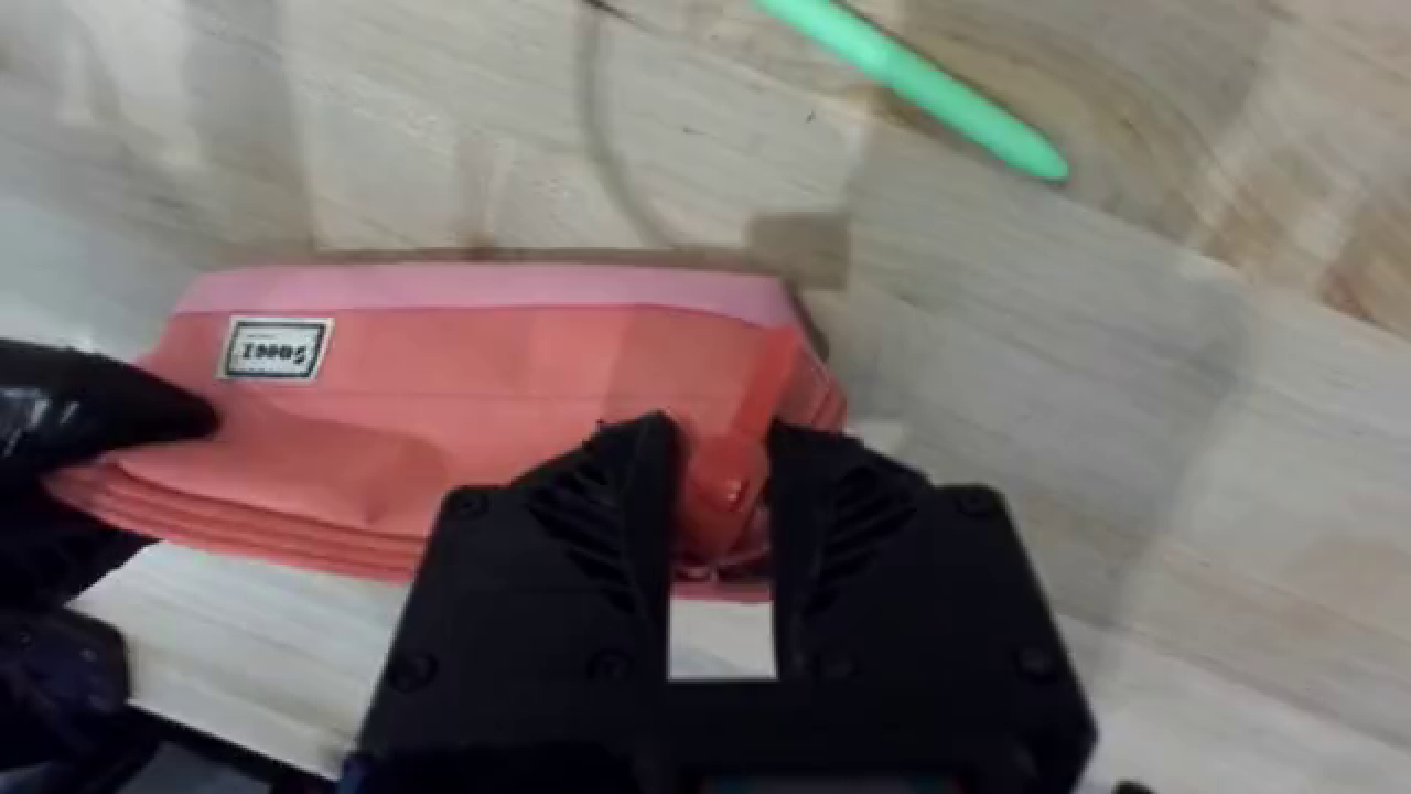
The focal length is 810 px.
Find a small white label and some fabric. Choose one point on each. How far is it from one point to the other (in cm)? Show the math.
Small white label: pixel (276, 345), depth ≈ 24.5 cm
Fabric: pixel (400, 378), depth ≈ 23.3 cm
Gap across the image ≈ 4.3 cm
Depth gap = 24.5 − 23.3 = 1.2 cm
Distance = √(gap across the image² + depth gap²) = √(4.3² + 1.2²) = 4.5 cm
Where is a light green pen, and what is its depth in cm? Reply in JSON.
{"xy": [929, 84], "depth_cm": 20.4}
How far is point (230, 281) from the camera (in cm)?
26.4
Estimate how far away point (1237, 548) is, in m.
0.270
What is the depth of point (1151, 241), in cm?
22.2
